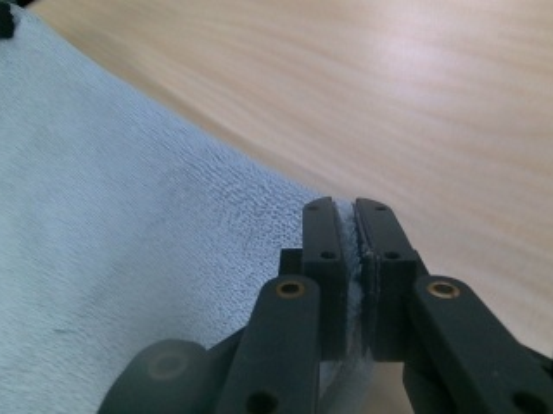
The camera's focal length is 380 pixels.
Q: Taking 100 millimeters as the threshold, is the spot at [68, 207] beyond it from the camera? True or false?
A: true
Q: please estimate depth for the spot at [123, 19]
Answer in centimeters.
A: around 37.5 centimeters
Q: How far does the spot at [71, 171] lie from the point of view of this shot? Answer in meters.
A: around 0.228 meters
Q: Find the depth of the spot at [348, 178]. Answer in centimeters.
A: around 18.0 centimeters
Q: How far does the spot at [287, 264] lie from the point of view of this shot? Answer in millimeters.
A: around 88 millimeters
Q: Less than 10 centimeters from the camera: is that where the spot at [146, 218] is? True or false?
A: false
